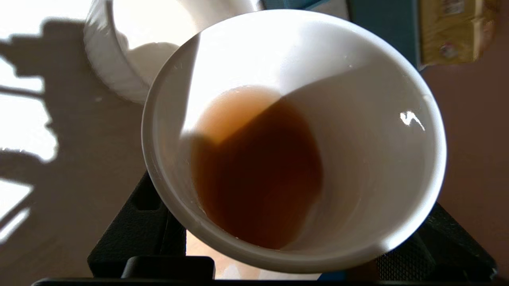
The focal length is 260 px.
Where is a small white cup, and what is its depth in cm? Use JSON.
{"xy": [301, 53], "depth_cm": 9.5}
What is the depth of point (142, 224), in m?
0.07
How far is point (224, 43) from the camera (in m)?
0.09
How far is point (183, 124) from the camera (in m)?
0.09
